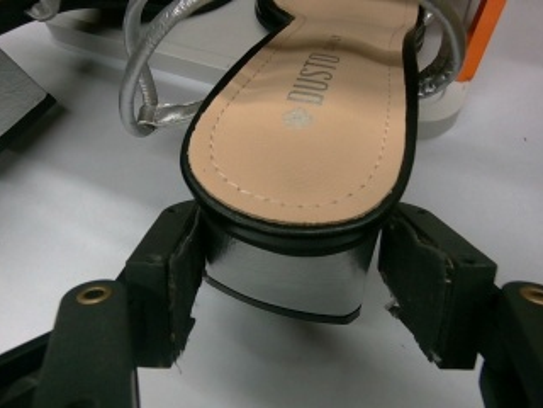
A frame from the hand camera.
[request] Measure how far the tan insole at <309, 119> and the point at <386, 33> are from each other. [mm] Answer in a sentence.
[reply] The actual distance between the tan insole at <309, 119> and the point at <386, 33> is close to 59 millimetres.
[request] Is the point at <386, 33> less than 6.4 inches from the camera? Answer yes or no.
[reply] yes
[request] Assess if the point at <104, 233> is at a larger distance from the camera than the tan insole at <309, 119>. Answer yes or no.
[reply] yes
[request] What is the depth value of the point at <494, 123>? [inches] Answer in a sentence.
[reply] The point at <494, 123> has a depth from the camera of 6.7 inches.
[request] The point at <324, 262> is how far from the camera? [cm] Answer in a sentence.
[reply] The camera sees the point at <324, 262> at a depth of 7.9 centimetres.
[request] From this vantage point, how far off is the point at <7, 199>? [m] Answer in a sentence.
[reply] In this image, the depth of the point at <7, 199> is roughly 0.163 metres.
